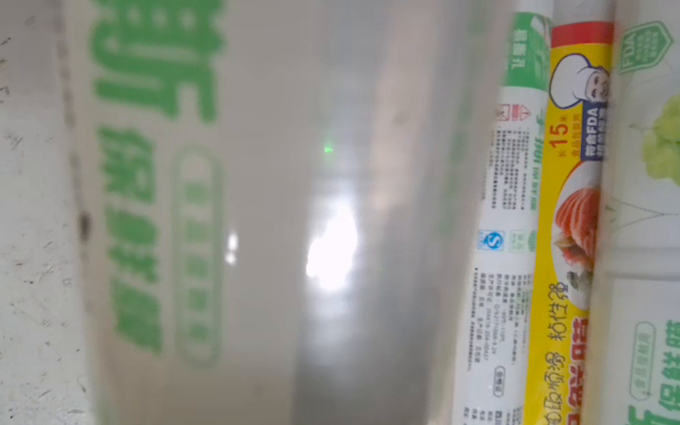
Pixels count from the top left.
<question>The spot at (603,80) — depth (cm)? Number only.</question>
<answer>24.4</answer>
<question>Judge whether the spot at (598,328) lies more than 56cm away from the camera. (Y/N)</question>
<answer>N.</answer>
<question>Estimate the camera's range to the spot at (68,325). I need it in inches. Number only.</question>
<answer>8.6</answer>
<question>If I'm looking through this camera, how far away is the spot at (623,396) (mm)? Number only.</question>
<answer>223</answer>
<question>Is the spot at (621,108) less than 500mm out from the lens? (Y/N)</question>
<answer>Y.</answer>
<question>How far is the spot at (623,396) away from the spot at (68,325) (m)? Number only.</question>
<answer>0.258</answer>
